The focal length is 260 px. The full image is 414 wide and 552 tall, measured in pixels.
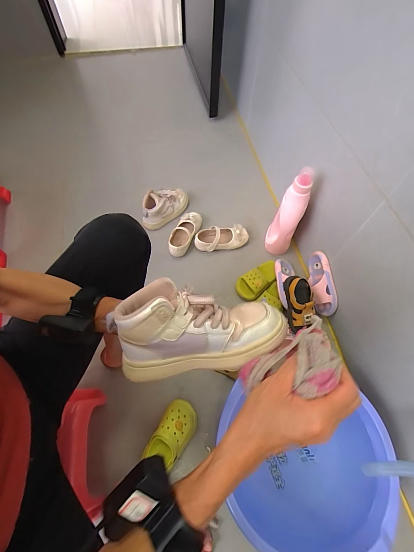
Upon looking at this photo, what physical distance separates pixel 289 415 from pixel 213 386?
1.672 ft

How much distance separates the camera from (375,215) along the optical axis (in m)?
0.564

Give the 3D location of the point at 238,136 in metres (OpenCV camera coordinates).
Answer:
(0.138, -0.611, 1.153)

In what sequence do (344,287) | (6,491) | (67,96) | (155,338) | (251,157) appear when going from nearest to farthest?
1. (155,338)
2. (6,491)
3. (344,287)
4. (251,157)
5. (67,96)

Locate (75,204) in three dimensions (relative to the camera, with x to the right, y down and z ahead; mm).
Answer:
(-558, -304, 1115)

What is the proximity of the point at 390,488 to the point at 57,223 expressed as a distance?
1.288 m

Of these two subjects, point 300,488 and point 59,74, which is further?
point 59,74

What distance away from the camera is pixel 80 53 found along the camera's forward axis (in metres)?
1.420

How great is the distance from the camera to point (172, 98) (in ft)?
4.139

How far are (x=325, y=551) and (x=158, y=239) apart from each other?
0.879 meters

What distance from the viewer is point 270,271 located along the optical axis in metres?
0.867

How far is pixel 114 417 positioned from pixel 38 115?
1.547 meters

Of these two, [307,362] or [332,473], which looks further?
[332,473]

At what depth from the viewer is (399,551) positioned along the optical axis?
0.553 m

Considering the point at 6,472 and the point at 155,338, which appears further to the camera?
the point at 6,472

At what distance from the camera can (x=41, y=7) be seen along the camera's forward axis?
133.9 cm

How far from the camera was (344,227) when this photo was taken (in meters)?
0.670

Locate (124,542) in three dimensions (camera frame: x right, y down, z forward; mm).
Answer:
(-76, 244, 241)

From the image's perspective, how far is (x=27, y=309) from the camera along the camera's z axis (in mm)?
370

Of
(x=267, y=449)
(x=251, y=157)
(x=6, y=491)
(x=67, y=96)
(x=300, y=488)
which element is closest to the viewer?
(x=267, y=449)

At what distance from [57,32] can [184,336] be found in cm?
193.8

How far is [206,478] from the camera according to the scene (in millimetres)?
239

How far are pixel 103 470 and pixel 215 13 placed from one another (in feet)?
4.096
